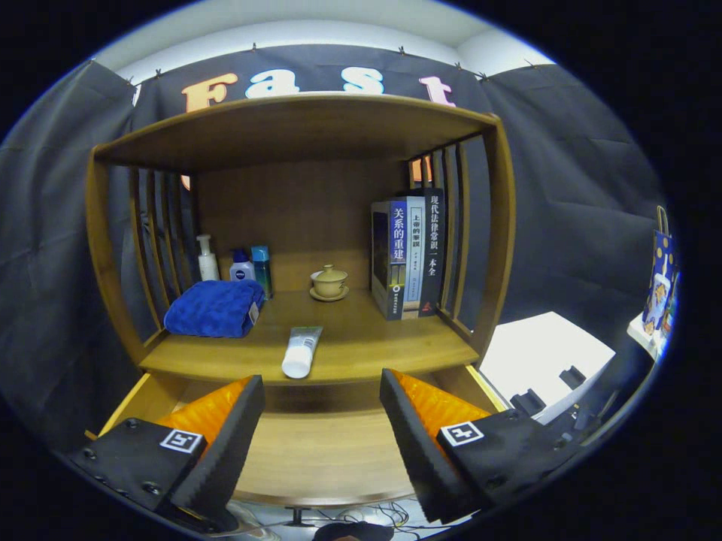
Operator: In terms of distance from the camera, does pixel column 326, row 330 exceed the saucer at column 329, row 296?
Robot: No
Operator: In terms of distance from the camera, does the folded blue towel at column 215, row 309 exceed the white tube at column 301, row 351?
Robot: Yes
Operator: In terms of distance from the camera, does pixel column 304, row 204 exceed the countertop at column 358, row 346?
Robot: Yes
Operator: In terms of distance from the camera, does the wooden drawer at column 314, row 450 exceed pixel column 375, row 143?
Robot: No
